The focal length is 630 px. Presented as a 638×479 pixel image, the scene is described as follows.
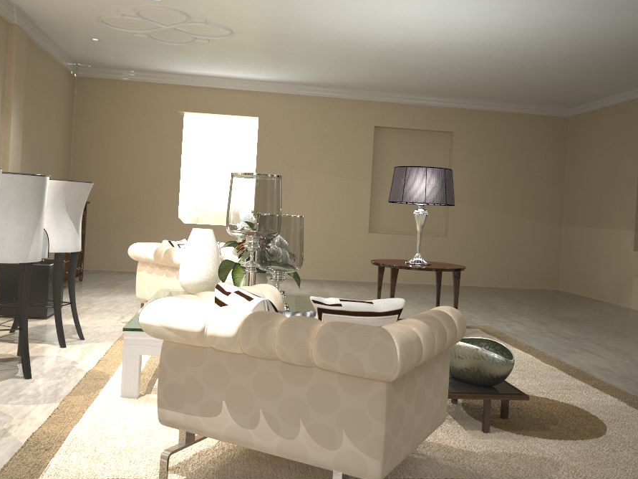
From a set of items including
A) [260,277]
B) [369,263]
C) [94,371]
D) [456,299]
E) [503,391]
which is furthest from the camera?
[369,263]

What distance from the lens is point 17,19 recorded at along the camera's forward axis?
5215 millimetres

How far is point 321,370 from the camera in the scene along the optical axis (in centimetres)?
171

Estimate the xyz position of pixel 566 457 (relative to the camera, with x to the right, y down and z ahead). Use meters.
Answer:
(0.89, 0.78, 2.32)

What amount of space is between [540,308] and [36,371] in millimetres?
4841

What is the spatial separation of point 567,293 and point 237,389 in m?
6.90

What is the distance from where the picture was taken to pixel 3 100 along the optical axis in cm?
519

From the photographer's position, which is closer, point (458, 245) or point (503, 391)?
point (503, 391)

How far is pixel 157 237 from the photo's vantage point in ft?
24.9

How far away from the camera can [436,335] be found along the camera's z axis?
6.03 ft

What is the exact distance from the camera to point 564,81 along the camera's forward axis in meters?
6.67

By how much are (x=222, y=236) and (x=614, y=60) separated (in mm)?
4618

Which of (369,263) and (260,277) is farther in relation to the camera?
(369,263)

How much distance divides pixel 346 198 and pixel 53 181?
4745 mm

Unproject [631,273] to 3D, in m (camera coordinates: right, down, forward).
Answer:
(3.34, 0.36, 6.81)

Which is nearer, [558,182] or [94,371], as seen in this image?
[94,371]

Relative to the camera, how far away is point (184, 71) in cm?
729

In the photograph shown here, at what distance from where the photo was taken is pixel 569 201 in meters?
8.12

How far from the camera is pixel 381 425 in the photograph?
5.35 ft

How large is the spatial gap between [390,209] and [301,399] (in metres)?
6.47

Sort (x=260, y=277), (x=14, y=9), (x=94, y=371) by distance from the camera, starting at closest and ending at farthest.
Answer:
(x=94, y=371), (x=260, y=277), (x=14, y=9)

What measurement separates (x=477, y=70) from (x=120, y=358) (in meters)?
4.67

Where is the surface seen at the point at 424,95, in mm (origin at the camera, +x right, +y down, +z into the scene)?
(1330, -1802, 7891)
